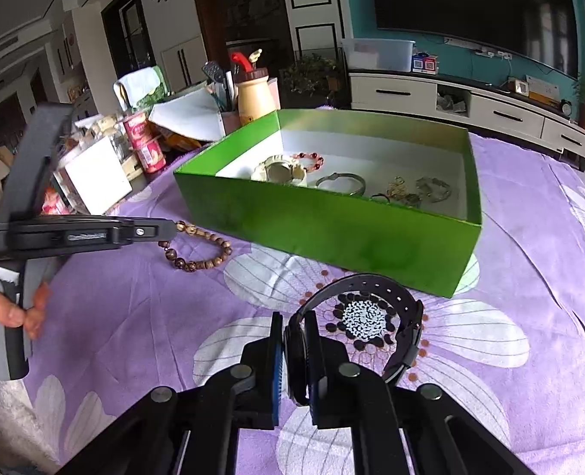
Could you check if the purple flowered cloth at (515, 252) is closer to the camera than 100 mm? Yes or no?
No.
